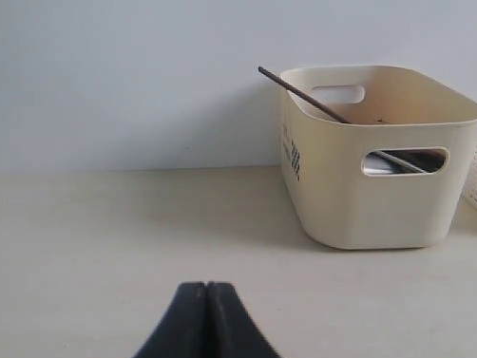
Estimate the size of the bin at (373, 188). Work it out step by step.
Actual span ≈ 22.3 cm
Edges: (281, 158), (472, 157)
Span in pixels = √((472 − 281)² + (158 − 157)²) = 191 px
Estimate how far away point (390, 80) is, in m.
0.641
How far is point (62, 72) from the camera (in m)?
0.633
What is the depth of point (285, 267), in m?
0.477
